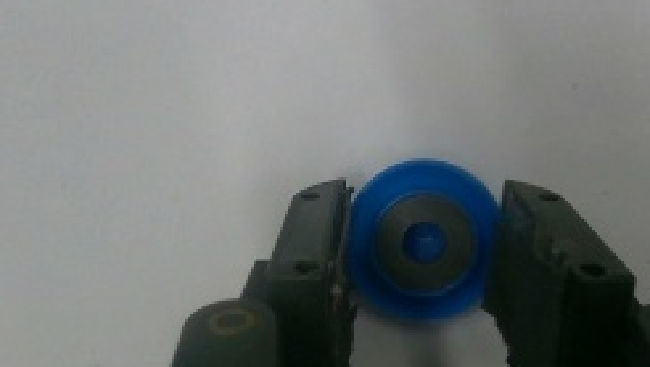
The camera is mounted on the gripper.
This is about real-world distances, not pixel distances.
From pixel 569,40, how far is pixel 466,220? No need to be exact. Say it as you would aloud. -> Five centimetres
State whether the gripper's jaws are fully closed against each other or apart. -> Apart, partly open
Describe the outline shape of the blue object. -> The blue object has a round outline.
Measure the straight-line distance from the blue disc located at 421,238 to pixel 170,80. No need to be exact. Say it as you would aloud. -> Six centimetres
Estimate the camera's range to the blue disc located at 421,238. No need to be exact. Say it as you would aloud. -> Nine centimetres
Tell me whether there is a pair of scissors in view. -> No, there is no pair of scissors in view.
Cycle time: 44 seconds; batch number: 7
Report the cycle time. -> 44 seconds
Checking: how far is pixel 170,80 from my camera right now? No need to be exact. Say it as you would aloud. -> Twelve centimetres
